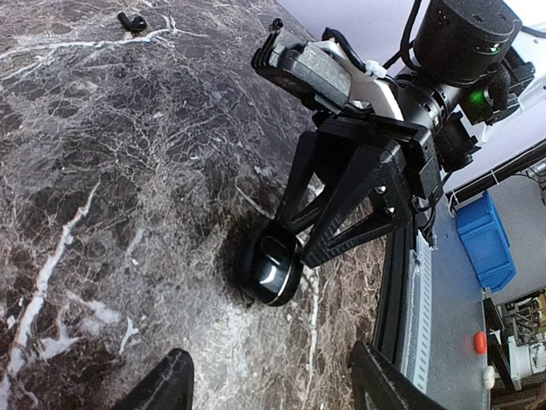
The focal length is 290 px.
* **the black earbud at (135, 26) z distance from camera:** 20.0 centimetres.
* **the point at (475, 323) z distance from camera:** 48.4 centimetres.
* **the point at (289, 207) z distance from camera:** 20.0 centimetres.
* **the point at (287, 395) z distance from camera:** 15.7 centimetres.
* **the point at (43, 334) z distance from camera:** 9.3 centimetres.
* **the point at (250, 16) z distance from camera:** 37.7 centimetres.
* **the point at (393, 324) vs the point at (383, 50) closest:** The point at (393, 324).
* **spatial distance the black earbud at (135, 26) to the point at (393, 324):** 37.3 centimetres.
